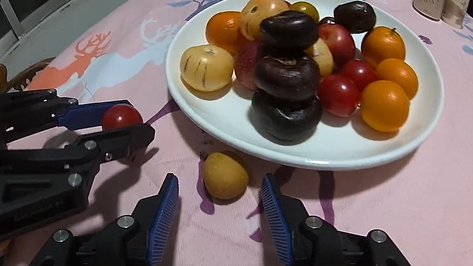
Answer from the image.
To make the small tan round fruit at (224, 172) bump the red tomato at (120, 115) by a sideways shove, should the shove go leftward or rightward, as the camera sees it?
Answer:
leftward
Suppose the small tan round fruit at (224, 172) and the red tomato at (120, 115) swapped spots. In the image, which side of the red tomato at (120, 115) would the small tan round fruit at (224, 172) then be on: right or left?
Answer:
left
